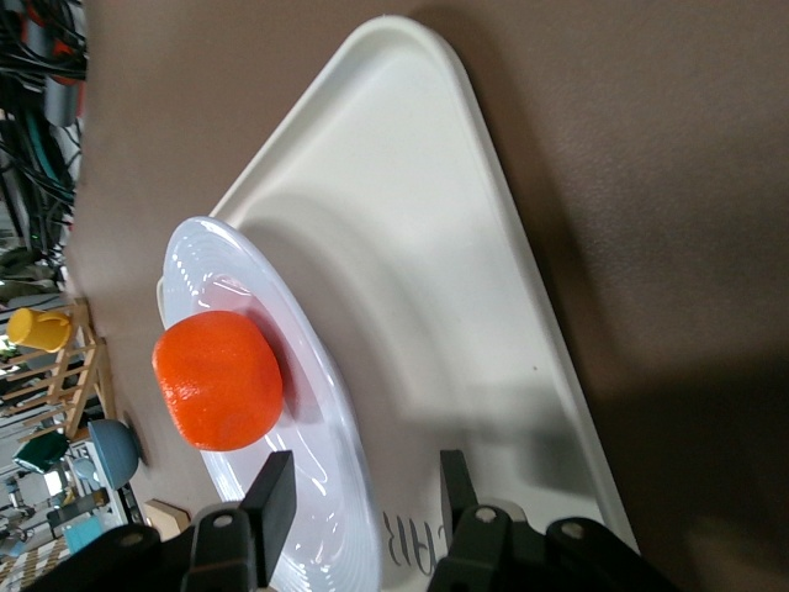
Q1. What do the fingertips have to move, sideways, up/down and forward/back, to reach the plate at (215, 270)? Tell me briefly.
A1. Roughly 8.0 cm to the left, 6.4 cm up and 8.5 cm forward.

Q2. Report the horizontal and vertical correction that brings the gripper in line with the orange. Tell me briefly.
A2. Slide 7.3 cm to the left and 2.3 cm up.

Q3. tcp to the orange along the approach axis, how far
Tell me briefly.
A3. 5.9 cm from the fingertips.

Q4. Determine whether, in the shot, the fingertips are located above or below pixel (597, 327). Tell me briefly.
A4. The fingertips appear below pixel (597, 327) in the shot.

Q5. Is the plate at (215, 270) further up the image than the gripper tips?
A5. Yes.

